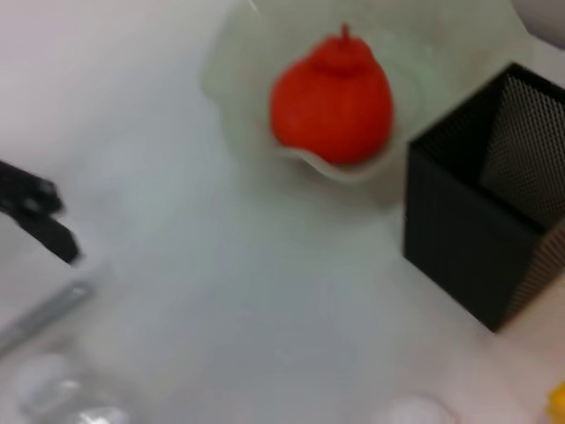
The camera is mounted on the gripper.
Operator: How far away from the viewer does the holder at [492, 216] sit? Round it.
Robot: Roughly 23 cm.
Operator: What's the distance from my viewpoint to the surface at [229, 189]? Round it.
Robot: Roughly 39 cm.
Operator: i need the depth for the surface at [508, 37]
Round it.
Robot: Roughly 36 cm.
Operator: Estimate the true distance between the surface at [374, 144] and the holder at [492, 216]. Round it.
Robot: Roughly 13 cm.
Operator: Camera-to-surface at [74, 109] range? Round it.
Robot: Roughly 48 cm.
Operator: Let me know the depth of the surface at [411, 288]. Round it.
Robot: Roughly 32 cm.
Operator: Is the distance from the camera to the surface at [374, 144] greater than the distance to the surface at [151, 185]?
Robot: Nope.
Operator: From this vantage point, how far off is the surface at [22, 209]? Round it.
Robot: Roughly 30 cm.
